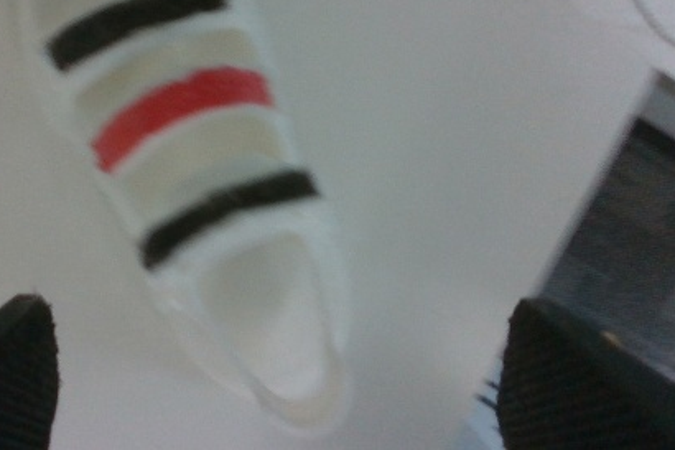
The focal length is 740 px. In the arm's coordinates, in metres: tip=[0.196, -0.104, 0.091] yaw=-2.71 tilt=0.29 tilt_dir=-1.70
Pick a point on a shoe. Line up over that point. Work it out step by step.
Shoe: pixel (188, 170)
Going straight down, the gripper lands at: (229, 272)
Error right in the picture ≈ -0.009 m
Error up in the picture ≈ 0.023 m
Picture right, in the arm's axes = (cos(yaw), sin(yaw)) = (cos(-2.71), sin(-2.71)) = (-0.908, -0.418)
Picture up, in the arm's axes = (-sin(yaw), cos(yaw)) = (0.418, -0.908)
Move = error right × picture right + error up × picture up = -0.009 × (-0.908, -0.418) + 0.023 × (0.418, -0.908) = (0.018, -0.017) m
Target = tip + move = (0.196, -0.104) + (0.018, -0.017) = (0.214, -0.121) m
Distance to move = √(0.018² + (-0.017)²) = 0.025 m
Lined up already (within 0.02 m)? 0.025 ≥ 0.02, so no
